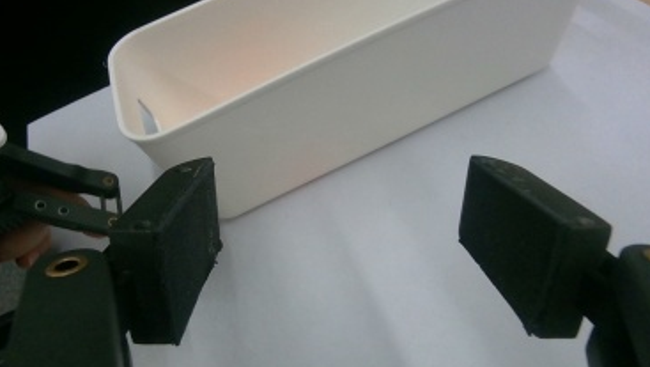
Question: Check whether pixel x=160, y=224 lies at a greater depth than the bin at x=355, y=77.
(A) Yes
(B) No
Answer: B

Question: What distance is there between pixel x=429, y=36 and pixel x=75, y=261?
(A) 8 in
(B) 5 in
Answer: A

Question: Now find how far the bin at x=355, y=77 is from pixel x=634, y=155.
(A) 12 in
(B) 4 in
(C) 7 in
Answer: C

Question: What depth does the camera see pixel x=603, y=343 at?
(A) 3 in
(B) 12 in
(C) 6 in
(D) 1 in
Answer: A

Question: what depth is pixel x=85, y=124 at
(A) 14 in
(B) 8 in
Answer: A

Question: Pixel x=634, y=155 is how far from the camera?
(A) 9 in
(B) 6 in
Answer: A

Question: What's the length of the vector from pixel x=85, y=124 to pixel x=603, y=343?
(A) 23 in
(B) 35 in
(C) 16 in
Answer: C

